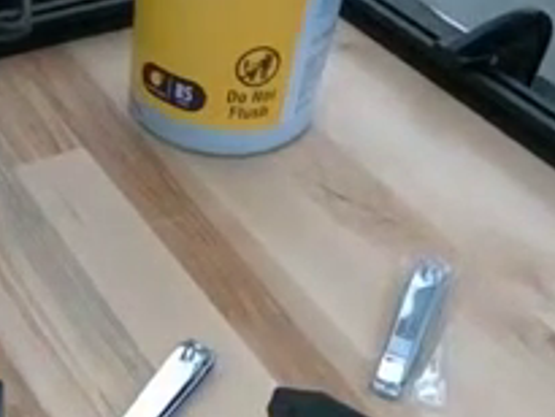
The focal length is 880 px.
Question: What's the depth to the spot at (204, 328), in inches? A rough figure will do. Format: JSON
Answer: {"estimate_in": 16}

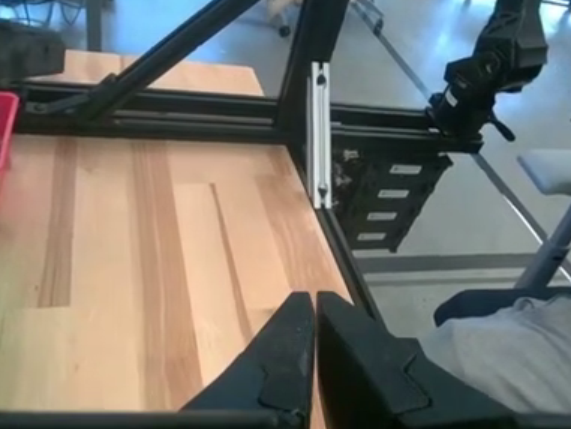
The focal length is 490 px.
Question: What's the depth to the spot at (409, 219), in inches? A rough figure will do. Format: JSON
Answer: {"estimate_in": 28}

